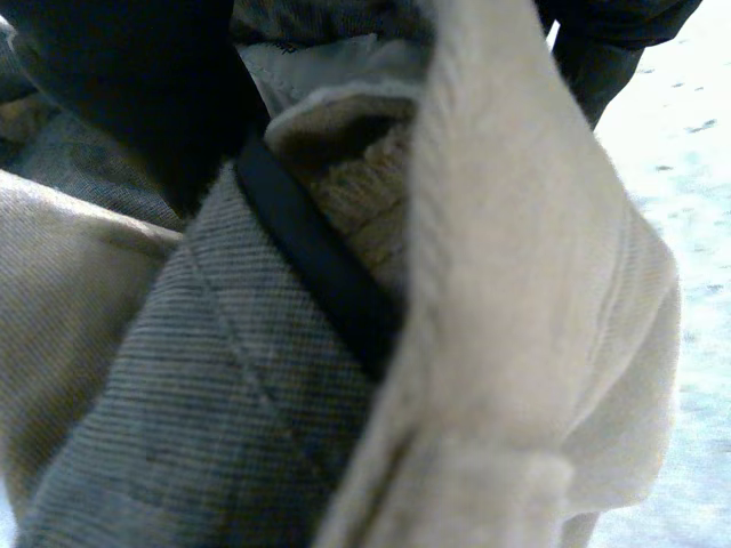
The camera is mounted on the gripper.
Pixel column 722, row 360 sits 17.2in from the camera.
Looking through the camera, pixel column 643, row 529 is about 17.7in away.
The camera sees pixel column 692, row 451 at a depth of 17.3in.
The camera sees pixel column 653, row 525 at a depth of 17.6in.
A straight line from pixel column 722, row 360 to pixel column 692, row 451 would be 3.7in long.
